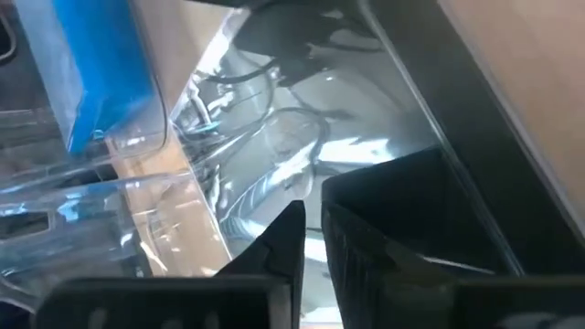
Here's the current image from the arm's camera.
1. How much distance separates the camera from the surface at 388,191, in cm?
~8.9 cm
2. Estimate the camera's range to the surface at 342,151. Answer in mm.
~113 mm
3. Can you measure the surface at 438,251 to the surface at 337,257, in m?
~0.028 m
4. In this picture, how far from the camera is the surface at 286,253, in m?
~0.065 m
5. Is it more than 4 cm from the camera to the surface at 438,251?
yep
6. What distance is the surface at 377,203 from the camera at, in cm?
~9.1 cm
